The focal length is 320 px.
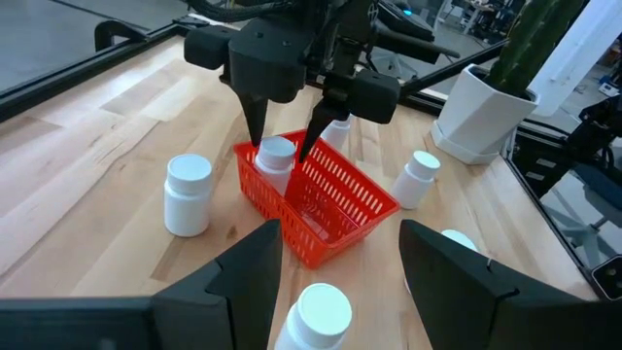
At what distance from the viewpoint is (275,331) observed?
0.25 meters

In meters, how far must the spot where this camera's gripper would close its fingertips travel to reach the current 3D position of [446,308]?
0.04

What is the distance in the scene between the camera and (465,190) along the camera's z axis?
500 millimetres

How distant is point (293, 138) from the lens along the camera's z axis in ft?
1.25

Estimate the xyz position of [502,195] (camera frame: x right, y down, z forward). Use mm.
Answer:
(313, 30, 516)

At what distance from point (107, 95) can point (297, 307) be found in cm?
41.0

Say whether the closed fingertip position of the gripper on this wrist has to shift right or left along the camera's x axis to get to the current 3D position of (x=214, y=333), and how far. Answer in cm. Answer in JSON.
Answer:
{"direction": "left", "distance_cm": 2.6}

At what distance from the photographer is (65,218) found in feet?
0.90

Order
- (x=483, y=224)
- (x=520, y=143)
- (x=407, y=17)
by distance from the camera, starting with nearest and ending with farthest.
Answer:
(x=483, y=224) < (x=520, y=143) < (x=407, y=17)

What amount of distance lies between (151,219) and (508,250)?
431 mm

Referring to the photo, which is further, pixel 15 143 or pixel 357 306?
pixel 15 143

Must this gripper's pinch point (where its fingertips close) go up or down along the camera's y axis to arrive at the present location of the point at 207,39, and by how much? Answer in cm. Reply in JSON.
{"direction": "up", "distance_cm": 13.5}

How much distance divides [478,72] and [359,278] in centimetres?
47.7

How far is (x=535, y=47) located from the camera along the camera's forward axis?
0.48m

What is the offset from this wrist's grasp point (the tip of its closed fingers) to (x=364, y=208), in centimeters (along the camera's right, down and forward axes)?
(4.7, 1.5, 24.3)

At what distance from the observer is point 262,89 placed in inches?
8.52

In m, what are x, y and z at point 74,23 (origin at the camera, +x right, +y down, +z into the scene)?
(-1.948, -1.254, 2.532)

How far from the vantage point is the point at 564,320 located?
4.4 centimetres

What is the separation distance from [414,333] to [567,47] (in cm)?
422.3

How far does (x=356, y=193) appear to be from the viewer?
0.36 m

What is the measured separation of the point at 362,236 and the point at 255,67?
202mm

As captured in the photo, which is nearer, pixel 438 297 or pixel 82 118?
pixel 438 297

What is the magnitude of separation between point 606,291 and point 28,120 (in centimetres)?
70.6

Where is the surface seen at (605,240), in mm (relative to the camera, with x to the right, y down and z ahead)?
(1768, 380, 1884)

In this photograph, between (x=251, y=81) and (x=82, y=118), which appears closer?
(x=251, y=81)

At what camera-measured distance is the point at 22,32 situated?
2.21m

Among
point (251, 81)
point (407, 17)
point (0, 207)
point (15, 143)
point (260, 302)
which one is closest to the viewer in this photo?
point (260, 302)
